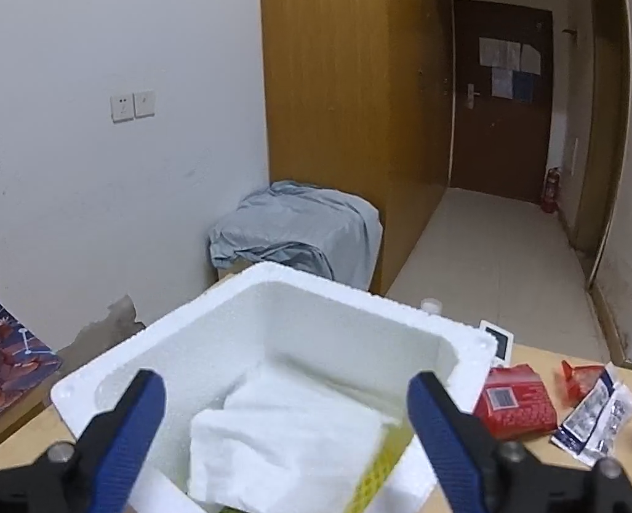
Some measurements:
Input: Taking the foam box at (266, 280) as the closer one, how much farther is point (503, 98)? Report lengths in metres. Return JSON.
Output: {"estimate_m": 2.97}
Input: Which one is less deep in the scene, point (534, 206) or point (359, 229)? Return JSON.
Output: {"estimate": "point (359, 229)"}
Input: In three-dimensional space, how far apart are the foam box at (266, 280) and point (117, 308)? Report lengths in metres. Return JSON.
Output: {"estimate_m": 1.08}
